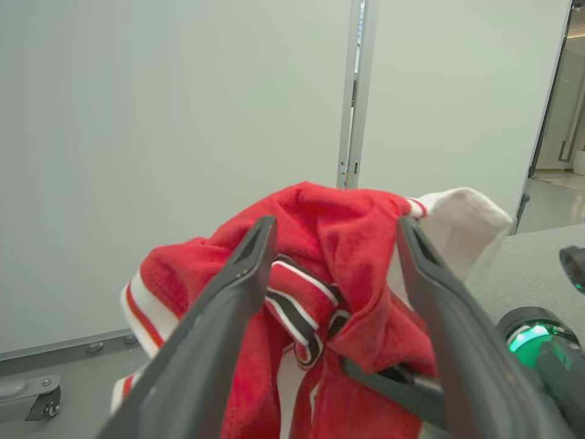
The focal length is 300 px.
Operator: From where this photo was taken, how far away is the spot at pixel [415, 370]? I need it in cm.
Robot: 11.7cm
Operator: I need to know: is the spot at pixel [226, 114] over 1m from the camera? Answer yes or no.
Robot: no
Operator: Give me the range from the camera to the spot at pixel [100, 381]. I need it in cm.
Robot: 74.9cm
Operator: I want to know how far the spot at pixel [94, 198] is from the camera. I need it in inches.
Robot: 26.8in
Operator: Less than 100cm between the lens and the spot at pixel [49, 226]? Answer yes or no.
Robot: yes
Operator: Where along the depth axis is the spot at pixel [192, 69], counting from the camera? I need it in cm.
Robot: 66.6cm
